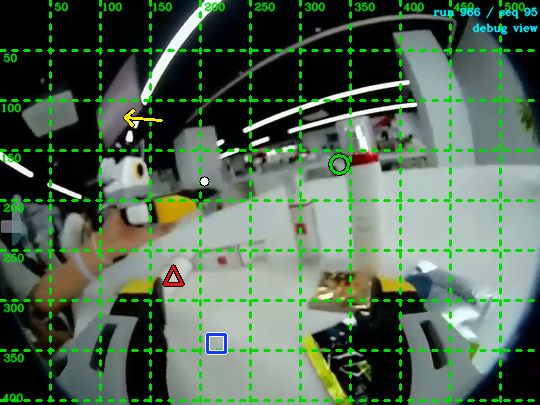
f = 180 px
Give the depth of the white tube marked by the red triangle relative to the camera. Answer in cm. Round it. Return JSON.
{"answer_cm": 22}
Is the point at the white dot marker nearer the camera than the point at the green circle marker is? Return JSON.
{"answer": false}
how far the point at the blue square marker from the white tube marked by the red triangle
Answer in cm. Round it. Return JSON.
{"answer_cm": 14}
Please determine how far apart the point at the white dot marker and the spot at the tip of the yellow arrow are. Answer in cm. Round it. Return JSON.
{"answer_cm": 337}
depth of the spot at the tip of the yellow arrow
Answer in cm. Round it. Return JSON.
{"answer_cm": 60}
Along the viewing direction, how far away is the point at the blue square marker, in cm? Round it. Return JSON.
{"answer_cm": 12}
